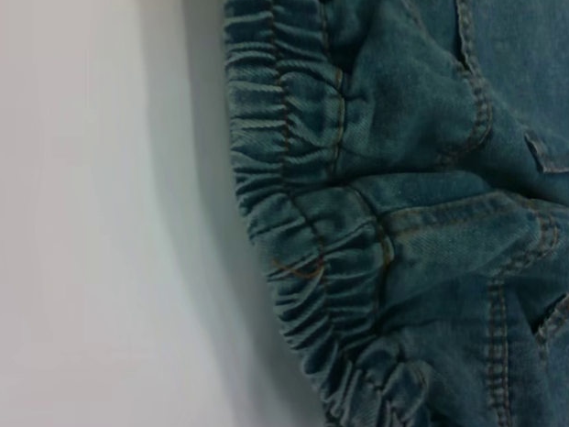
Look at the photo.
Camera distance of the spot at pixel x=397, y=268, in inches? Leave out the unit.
7.7
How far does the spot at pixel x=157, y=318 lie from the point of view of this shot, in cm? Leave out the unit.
16.6
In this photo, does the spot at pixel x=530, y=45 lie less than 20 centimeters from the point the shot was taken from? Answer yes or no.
no
